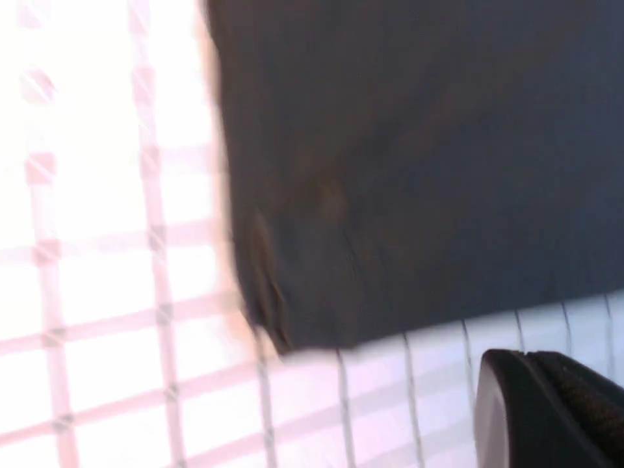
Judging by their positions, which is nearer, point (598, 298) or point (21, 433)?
point (21, 433)

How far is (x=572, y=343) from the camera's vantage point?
0.43m

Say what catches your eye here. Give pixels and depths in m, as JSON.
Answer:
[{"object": "tablecloth", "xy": [19, 293], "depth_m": 0.245}]

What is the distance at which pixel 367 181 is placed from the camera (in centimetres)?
33.7

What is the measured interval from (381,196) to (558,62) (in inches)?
7.34

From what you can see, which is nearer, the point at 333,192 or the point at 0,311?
the point at 0,311

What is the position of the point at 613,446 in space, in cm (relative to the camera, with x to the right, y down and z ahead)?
(4.5, 3.2, 8.8)

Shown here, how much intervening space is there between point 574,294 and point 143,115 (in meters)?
0.33

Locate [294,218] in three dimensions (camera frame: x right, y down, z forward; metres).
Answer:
(-0.010, -0.008, 0.312)

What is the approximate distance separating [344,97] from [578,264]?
0.23 metres

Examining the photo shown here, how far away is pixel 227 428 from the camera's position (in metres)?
0.29

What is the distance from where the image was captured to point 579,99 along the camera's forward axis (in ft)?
1.42

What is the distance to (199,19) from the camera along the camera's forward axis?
0.949 ft

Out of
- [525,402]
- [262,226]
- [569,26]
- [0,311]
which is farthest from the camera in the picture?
[569,26]

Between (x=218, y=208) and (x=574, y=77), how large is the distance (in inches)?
11.56

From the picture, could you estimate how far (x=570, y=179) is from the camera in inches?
16.85

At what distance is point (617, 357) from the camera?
1.499 ft

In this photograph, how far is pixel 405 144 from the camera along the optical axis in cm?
35.2
